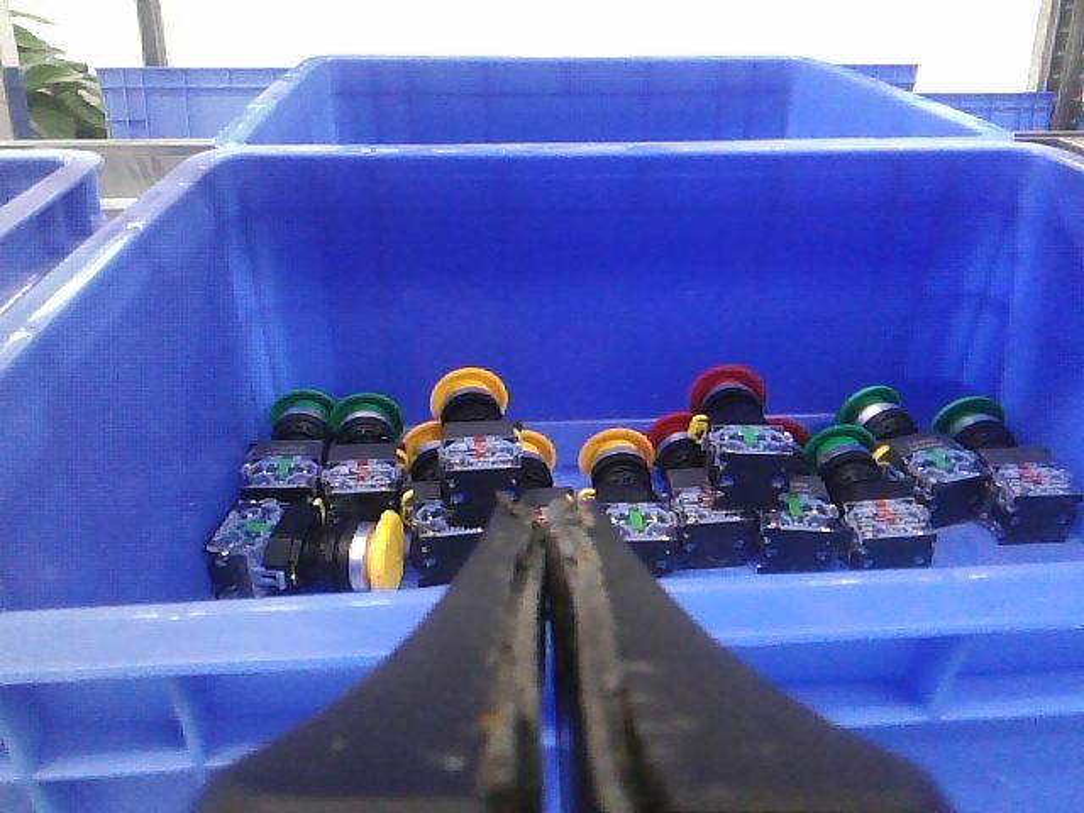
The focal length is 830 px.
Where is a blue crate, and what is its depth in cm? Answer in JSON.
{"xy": [341, 100], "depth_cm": 68.0}
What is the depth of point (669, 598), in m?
0.085
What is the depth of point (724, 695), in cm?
6.7
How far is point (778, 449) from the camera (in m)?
0.369
